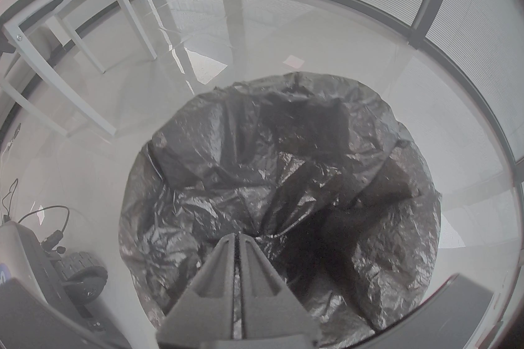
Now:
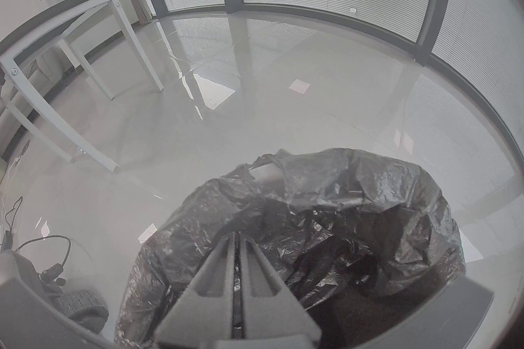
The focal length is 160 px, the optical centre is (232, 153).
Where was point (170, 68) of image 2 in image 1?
[162, 39]
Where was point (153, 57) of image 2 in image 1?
[145, 30]
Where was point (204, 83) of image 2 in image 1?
[195, 57]
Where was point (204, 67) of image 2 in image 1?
[196, 38]
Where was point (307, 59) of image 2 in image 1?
[300, 33]
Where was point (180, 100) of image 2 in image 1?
[173, 69]
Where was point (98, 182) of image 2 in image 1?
[94, 151]
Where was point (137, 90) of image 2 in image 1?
[129, 62]
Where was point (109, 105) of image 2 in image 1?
[101, 78]
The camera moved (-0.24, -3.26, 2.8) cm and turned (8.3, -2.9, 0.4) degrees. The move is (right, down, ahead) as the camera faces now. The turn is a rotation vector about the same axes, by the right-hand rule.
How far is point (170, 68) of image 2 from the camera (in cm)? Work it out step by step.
Match in image 1: (162, 39)
Lens distortion: too large to triangulate
Depth ~ 70.5 cm
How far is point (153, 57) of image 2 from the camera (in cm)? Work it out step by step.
Match in image 1: (145, 30)
Lens distortion: too large to triangulate
Depth ~ 85.2 cm
